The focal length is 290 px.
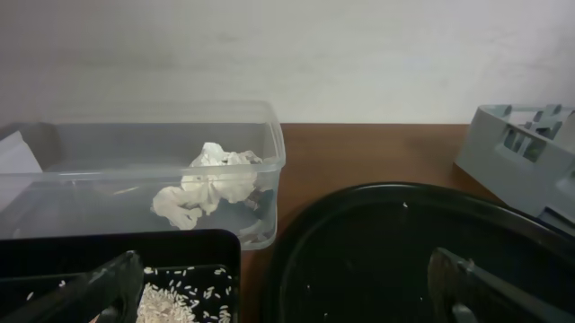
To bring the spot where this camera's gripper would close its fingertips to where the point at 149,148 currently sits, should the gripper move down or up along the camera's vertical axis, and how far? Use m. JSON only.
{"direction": "up", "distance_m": 0.055}

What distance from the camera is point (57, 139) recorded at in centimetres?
41.3

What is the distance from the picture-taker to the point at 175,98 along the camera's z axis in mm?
580

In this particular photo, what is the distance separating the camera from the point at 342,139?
578 millimetres

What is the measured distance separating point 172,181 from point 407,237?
27.0 centimetres

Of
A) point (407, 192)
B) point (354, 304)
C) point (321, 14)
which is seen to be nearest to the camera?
point (354, 304)

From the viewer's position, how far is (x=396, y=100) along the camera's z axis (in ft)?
2.059

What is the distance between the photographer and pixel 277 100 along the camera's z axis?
0.603 metres

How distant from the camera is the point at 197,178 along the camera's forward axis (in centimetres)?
27.3

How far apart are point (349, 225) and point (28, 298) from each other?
325 millimetres

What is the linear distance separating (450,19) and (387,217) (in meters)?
0.434

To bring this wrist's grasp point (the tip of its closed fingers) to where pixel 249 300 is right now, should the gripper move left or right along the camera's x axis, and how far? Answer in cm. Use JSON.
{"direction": "left", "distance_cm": 3.5}

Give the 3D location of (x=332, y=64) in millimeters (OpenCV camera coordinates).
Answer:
(88, -195, 577)

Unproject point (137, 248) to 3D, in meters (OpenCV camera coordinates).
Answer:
(-0.146, 0.082, 0.279)

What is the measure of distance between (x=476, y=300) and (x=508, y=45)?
71.4cm

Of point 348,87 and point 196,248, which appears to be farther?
point 348,87

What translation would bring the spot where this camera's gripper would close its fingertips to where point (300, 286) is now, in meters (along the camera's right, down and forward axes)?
(0.013, 0.086, 0.185)

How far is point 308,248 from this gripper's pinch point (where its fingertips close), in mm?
236

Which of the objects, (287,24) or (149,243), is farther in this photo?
(287,24)

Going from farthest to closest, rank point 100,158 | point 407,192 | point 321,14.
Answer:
point 321,14, point 100,158, point 407,192

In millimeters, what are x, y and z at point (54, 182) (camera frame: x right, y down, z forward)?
(-205, 18, 253)

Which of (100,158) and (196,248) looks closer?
(196,248)

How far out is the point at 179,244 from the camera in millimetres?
284

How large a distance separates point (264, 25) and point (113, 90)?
1.036 ft

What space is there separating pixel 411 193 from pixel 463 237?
0.271 feet

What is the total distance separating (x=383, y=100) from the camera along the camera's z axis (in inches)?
24.59

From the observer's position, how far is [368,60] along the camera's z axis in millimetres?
580
